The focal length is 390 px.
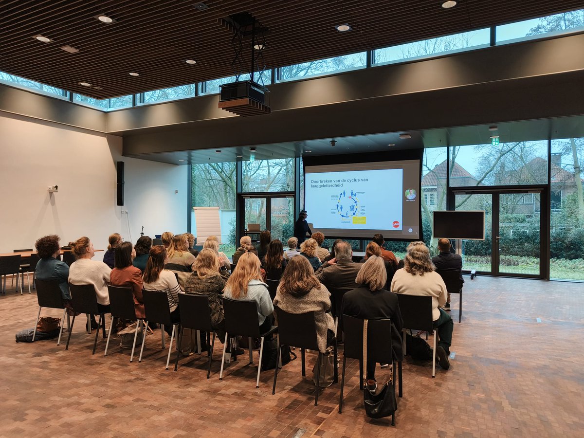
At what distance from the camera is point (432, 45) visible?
6.93m

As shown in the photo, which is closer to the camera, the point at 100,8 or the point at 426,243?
the point at 100,8

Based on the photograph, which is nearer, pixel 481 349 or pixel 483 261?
pixel 481 349

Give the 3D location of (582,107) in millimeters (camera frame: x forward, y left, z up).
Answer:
(6336, -4688, 1801)

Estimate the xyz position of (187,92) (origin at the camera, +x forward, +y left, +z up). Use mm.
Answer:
(10039, 2667, 3238)

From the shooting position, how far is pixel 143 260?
5.06 meters

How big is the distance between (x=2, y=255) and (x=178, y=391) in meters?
6.01

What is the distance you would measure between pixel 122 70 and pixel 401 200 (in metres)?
6.80

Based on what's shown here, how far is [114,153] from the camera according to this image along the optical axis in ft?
37.7

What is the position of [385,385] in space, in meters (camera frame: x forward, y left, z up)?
(2.97, -0.71, -1.26)

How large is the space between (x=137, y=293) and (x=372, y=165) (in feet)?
24.3

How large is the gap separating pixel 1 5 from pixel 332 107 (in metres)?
5.52

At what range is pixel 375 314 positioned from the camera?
3.05 metres

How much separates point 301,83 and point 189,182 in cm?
741

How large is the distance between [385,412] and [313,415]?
547 mm

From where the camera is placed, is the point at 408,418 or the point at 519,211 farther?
the point at 519,211

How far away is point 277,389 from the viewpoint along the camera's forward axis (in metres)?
3.49

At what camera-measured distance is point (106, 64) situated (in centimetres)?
700

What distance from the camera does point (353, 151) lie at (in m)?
10.5

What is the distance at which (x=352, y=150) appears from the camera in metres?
10.2

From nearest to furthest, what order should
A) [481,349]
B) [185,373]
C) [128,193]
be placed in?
[185,373], [481,349], [128,193]

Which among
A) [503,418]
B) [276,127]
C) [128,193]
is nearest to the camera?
[503,418]

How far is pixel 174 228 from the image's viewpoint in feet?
44.5
